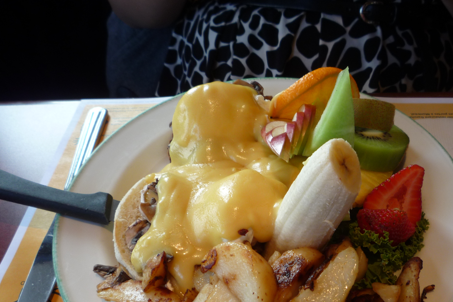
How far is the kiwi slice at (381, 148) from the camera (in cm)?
35.4
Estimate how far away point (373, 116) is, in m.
0.361
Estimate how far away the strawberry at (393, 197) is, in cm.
32.5
